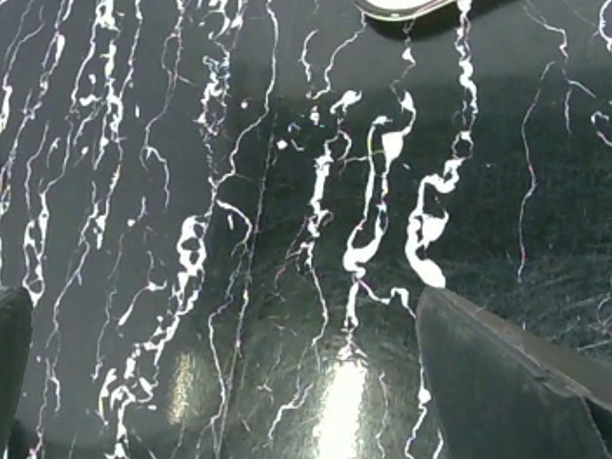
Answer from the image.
Input: Judging from the image, how far is the spot at 18,425 from the spot at 113,207? [cm]
Output: 18.8cm.
Input: Judging from the image, how far is the spot at 18,70 from the spot at 473,374? [cm]
Output: 62.0cm.
Input: Judging from the image, how far is the spot at 348,319 from the spot at 564,367? [cm]
Output: 32.9cm.
Input: The spot at 473,374 is how far from the camera? [cm]
Output: 12.1cm.
